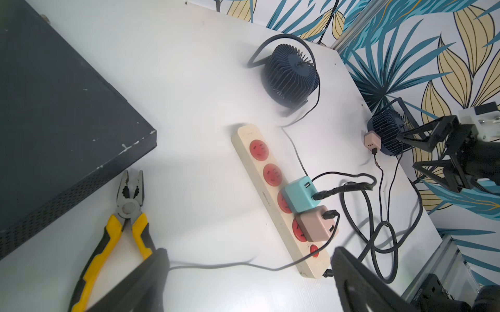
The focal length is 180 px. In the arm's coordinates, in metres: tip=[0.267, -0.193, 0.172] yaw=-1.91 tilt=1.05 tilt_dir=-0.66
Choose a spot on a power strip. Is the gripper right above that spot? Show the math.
Power strip: pixel (259, 161)
Where the gripper would land: (190, 255)
Gap right in the picture ≈ 0.085 m
Gap up in the picture ≈ 0.128 m
Picture right, in the arm's axes = (cos(yaw), sin(yaw)) = (cos(-1.91), sin(-1.91)) = (-0.333, -0.943)
Picture up, in the arm's axes = (-sin(yaw), cos(yaw)) = (0.943, -0.333)
Move = gap right × picture right + gap up × picture up = 0.085 × (-0.333, -0.943) + 0.128 × (0.943, -0.333) = (0.092, -0.123) m
Goal = tip + move = (0.267, -0.193) + (0.092, -0.123) = (0.359, -0.316) m
Distance to move = √(0.092² + (-0.123)²) = 0.154 m
Lined up (within 0.02 m)? 0.154 ≥ 0.02, so no
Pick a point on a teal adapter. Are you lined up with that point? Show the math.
Teal adapter: pixel (299, 191)
Where the gripper would land: (190, 255)
Gap right in the picture ≈ 0.126 m
Gap up in the picture ≈ 0.075 m
Picture right, in the arm's axes = (cos(yaw), sin(yaw)) = (cos(-1.91), sin(-1.91)) = (-0.333, -0.943)
Picture up, in the arm's axes = (-sin(yaw), cos(yaw)) = (0.943, -0.333)
Move = gap right × picture right + gap up × picture up = 0.126 × (-0.333, -0.943) + 0.075 × (0.943, -0.333) = (0.029, -0.144) m
Goal = tip + move = (0.267, -0.193) + (0.029, -0.144) = (0.296, -0.337) m
Distance to move = √(0.029² + (-0.144)²) = 0.147 m
Lined up (within 0.02 m)? 0.147 ≥ 0.02, so no
